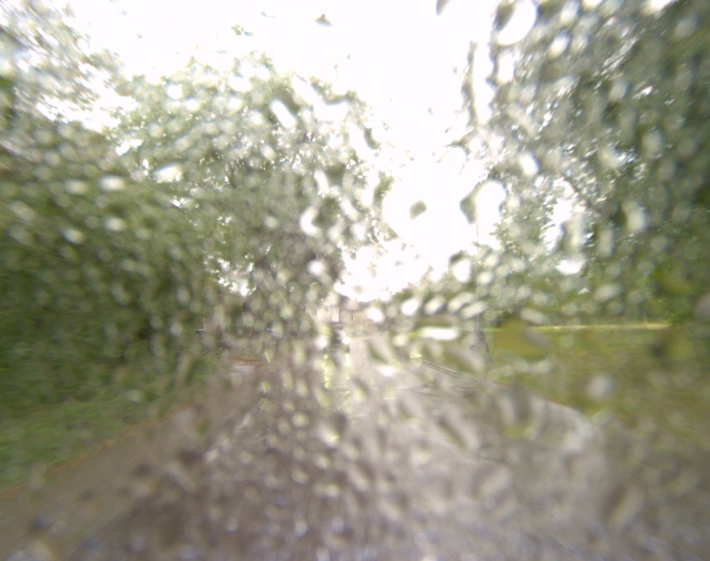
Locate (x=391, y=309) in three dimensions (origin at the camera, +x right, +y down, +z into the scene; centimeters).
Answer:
(391, 348, 5472)

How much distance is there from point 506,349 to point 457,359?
2372 millimetres

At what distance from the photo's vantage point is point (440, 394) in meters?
11.8

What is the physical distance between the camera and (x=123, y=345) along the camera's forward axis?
9.42 m

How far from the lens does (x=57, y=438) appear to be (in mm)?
5389

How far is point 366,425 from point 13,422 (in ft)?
16.7

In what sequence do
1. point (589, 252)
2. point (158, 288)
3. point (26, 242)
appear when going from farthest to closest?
point (589, 252) > point (158, 288) > point (26, 242)

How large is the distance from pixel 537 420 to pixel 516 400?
2.94m

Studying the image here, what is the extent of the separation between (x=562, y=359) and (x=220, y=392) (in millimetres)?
10670

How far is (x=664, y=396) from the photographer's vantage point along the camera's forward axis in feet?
30.5

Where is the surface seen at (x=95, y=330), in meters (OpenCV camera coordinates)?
(-4.03, 0.79, 7.39)

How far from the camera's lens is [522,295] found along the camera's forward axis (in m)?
24.1

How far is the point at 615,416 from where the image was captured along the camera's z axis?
29.5 feet

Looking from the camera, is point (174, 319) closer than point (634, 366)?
Yes

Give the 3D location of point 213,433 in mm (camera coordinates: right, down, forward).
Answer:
(-2190, 2357, 7271)

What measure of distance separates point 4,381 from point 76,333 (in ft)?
5.12

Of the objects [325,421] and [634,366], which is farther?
[634,366]

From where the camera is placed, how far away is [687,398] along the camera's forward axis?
8867 millimetres

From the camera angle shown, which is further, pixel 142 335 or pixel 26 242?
pixel 142 335

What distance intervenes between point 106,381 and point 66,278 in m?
2.49

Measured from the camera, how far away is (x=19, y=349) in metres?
5.61

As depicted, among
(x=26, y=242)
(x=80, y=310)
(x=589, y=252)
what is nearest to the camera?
(x=26, y=242)

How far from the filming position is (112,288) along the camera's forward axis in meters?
8.20
